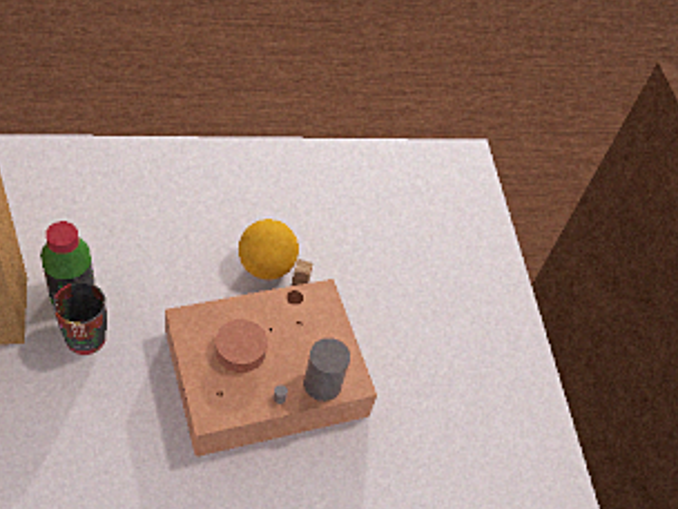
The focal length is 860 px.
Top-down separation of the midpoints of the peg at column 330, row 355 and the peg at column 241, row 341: 88 mm
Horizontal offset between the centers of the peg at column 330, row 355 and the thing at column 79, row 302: 248 mm
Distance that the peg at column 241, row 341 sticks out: 17 mm
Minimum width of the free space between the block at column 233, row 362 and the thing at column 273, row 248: 28 mm
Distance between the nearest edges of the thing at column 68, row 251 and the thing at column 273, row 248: 154 mm
